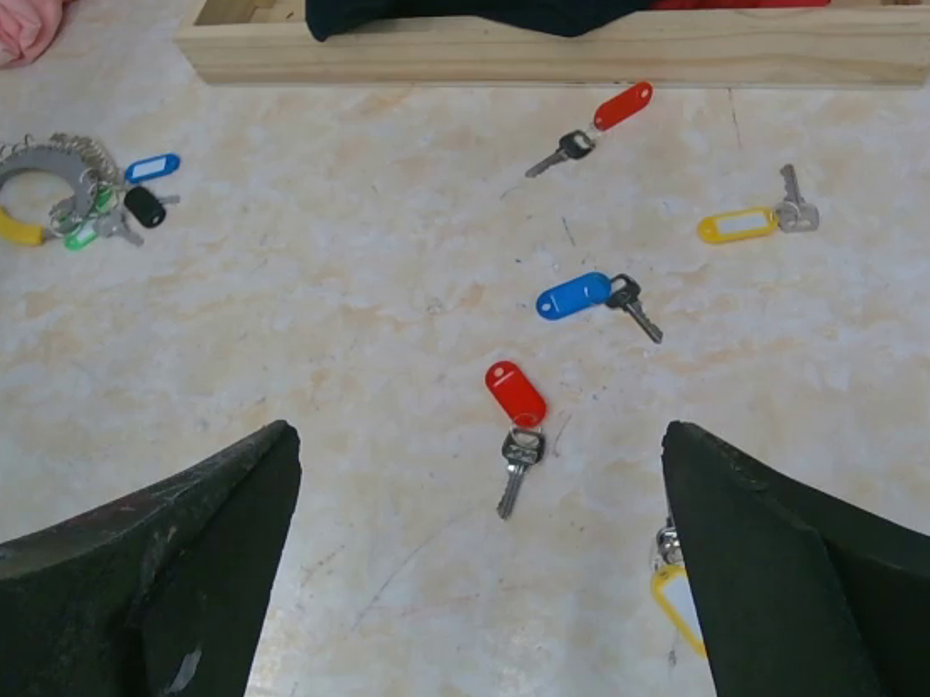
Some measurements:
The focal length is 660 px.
Input: Which side of the photo, top or bottom, should a crop start from so that the yellow key at [746, 224] disappears before the red key at [519, 397]?
Output: top
Input: Which side of the photo, top or bottom, should a crop start from so that the blue key at [586, 291] disappears before the red key at [519, 397]?
Output: top
Input: Would a gripper moving from the yellow key at [746, 224] to the red key at [519, 397] need to go leftward in the frame?
Output: yes
Input: If the picture were mirrored horizontally, on which side of the blue key at [586, 291] would the yellow key at [746, 224] show up, left or right?
Output: left
